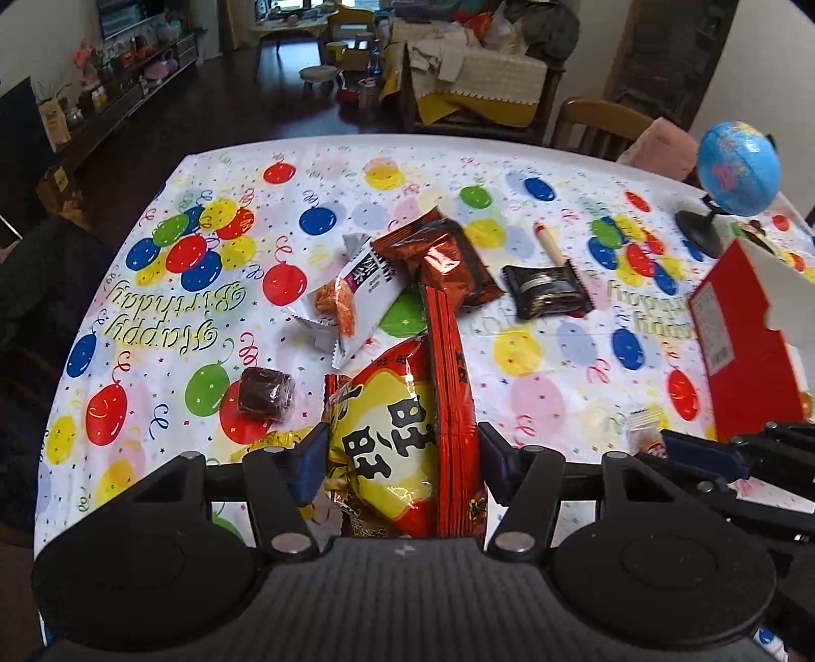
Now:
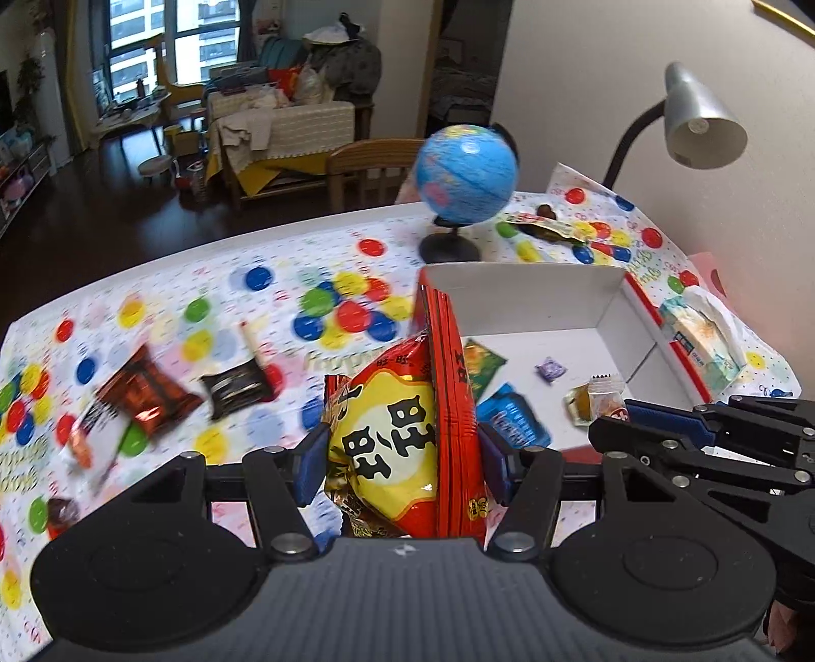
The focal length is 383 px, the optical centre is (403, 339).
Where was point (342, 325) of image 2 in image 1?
[632, 264]
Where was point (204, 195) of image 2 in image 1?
[370, 113]
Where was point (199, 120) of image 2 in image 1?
[364, 43]
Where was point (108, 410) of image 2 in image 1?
[383, 268]
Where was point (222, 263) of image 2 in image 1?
[493, 161]
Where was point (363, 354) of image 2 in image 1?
[655, 300]
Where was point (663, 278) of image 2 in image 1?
out of view
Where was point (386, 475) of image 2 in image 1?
moved
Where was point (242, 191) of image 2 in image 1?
[418, 117]
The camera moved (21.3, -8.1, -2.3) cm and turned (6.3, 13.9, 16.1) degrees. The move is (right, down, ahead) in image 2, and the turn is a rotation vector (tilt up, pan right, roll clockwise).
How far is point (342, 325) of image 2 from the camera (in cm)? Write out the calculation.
In image 1: (632, 264)
Lens distortion: too large to triangulate
Depth ≈ 46.2 cm
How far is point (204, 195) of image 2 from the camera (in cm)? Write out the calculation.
In image 1: (370, 113)
Lens distortion: too large to triangulate
Depth ≈ 202.0 cm
